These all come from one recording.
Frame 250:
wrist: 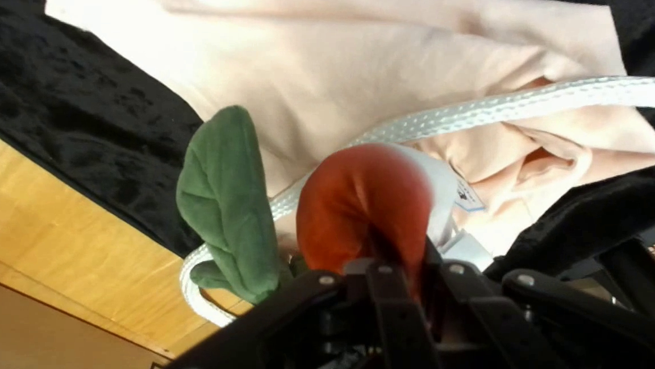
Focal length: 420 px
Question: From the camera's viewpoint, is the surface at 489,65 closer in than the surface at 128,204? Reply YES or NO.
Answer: YES

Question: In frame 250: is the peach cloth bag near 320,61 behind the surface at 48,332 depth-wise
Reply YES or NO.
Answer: NO

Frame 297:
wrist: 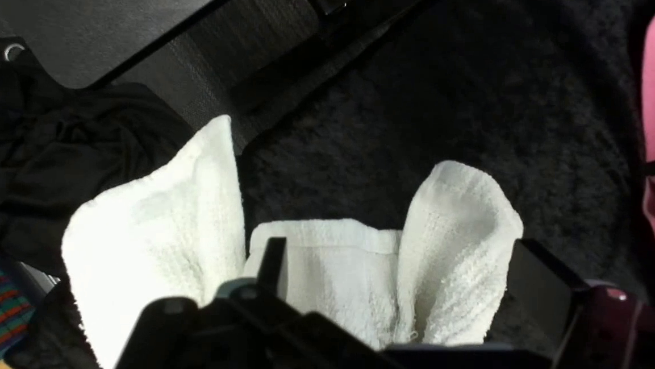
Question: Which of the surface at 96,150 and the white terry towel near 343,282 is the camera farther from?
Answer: surface at 96,150

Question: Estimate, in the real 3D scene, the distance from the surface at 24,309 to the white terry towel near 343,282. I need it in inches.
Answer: 47.2

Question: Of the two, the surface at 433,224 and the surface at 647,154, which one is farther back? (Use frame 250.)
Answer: surface at 647,154

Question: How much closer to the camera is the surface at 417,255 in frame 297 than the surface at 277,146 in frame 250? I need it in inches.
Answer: 1.7

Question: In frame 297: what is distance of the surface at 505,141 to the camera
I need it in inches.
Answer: 9.3

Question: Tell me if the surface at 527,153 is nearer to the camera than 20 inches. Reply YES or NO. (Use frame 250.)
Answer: YES

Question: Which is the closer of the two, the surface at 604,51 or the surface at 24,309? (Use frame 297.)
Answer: surface at 604,51

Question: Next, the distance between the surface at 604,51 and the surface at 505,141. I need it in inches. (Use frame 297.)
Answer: 2.7

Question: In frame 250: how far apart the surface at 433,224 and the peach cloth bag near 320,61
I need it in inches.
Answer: 4.2

